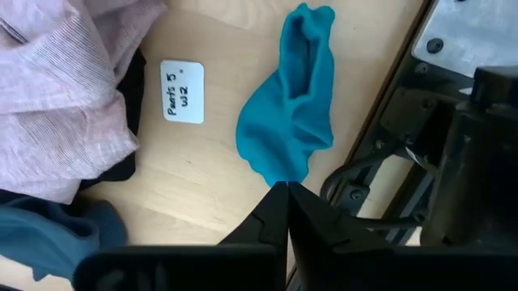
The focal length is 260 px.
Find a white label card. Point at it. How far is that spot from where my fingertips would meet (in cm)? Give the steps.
Where the fingertips would meet: pixel (285, 191), depth ≈ 10.9 cm
White label card: pixel (182, 92), depth ≈ 21.6 cm
Ahead = object depth − fingertip depth = 21.6 − 10.9 = 10.7 cm
Right of the fingertips ≈ -7.5 cm
Down from the fingertips ≈ -6.4 cm
Total distance = √(ahead² + right² + down²) = √(10.7² + (-7.5)² + (-6.4)²) = 14.5 cm
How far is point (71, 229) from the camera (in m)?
0.22
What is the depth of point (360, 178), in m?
0.21
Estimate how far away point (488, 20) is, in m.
0.15
